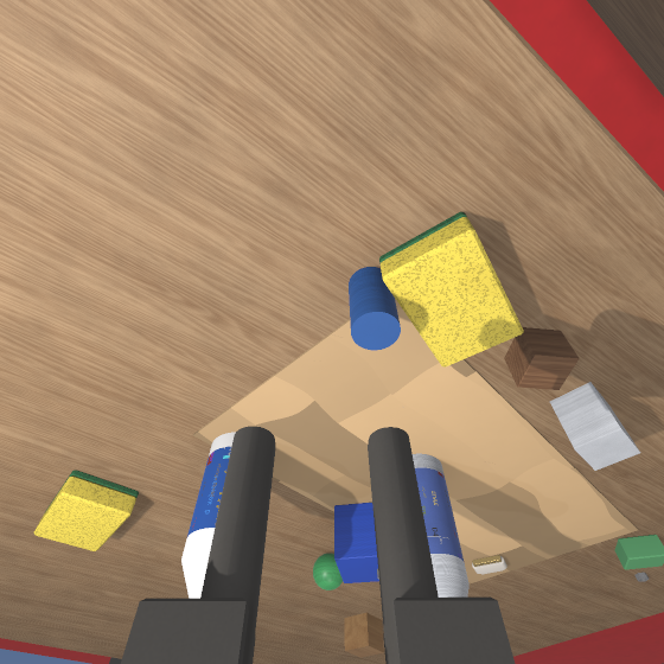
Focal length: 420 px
Q1. I need to know: is pixel (x=37, y=495) nearer the camera than the cylinder at (x=372, y=311) is?
Options: No | Yes
A1. No

Q2. Estimate the camera's range to the block at (x=541, y=358).
Options: 282 mm | 910 mm | 1634 mm | 507 mm
A2. 282 mm

Q3. What's the length of the vector from the sponge at (x=451, y=291) to the ball at (x=326, y=573)?
Options: 405 mm | 219 mm
A3. 405 mm

Q4. So how far is the box at (x=356, y=542) from the block at (x=541, y=358)?
Options: 378 mm | 263 mm
A4. 263 mm

Q5. What's the range from the camera to pixel (x=406, y=321)?
Options: 300 mm | 177 mm
A5. 300 mm

Q6. Please compare the plug at (x=489, y=564) and the sponge at (x=451, y=291) and say which is nearer to the camera.
Options: the sponge | the plug
A6. the sponge

